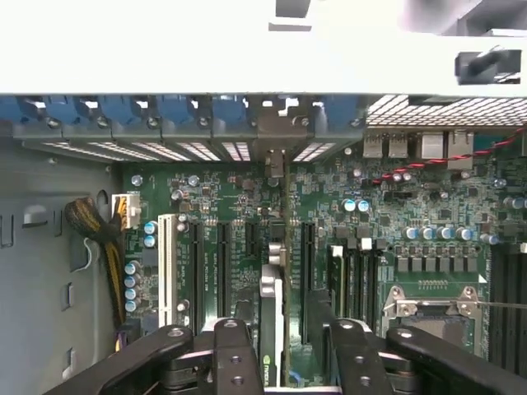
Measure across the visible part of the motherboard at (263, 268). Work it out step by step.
True size ≈ 27.1 cm
Endpoints: (125, 270), (491, 265)
Size in pixels = sqrt((491 - 125)^2 + (270 - 265)^2) = 366 px
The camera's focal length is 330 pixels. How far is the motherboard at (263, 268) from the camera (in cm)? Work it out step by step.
Depth = focal length * true size / size in pixels = 330 * 27.1 / 366 = 24.4 cm
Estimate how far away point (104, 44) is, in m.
0.085
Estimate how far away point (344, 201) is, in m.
0.237
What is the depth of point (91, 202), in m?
0.176
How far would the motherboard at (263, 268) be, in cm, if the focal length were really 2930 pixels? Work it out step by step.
Depth = focal length * true size / size in pixels = 2930 * 27.1 / 366 = 216.9 cm
